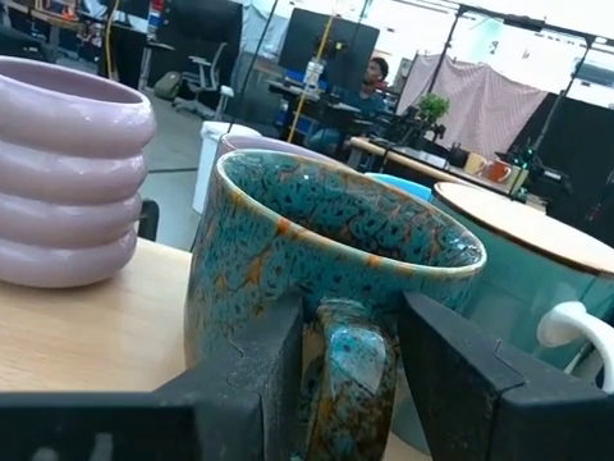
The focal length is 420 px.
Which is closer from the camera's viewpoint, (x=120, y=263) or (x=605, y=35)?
(x=120, y=263)

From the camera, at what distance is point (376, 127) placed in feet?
9.900

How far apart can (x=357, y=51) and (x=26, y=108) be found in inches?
112.19

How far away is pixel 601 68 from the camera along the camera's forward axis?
12.219ft

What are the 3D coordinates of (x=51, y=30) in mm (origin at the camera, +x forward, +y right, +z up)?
(4154, -2543, 1997)

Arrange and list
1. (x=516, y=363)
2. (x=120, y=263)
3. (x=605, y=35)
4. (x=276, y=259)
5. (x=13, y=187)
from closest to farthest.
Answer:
(x=516, y=363), (x=276, y=259), (x=13, y=187), (x=120, y=263), (x=605, y=35)

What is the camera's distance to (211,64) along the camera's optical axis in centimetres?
496.5

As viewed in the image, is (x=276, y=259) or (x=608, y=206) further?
(x=608, y=206)

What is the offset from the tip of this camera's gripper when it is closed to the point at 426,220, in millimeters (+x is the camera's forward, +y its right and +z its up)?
(57, 35, 23)

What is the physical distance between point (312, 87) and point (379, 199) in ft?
9.330

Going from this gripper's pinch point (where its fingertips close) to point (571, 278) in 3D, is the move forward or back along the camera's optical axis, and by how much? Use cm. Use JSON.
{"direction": "forward", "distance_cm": 4.7}

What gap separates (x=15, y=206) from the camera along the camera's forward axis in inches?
8.03

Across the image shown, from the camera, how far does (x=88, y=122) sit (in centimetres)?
20.0

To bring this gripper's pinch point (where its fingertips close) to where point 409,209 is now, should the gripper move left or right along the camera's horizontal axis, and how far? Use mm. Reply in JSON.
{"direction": "right", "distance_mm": 30}

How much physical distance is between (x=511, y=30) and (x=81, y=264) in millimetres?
4546

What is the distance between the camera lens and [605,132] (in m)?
3.690

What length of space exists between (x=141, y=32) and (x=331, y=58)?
2585 millimetres

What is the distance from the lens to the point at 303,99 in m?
2.822

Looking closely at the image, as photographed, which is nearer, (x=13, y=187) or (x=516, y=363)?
(x=516, y=363)

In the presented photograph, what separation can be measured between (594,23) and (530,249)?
4.667 meters

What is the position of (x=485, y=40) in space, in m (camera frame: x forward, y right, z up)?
(3.906, 1.709, 1.816)

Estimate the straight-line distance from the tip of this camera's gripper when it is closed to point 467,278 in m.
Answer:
0.035

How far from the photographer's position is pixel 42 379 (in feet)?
0.585

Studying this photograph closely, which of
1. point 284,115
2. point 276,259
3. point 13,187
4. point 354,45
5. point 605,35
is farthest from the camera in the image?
point 605,35

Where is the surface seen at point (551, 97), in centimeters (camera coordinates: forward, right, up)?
(377.0, 227.5, 122.8)

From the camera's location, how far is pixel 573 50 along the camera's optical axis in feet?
12.230

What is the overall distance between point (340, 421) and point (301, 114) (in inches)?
117.40
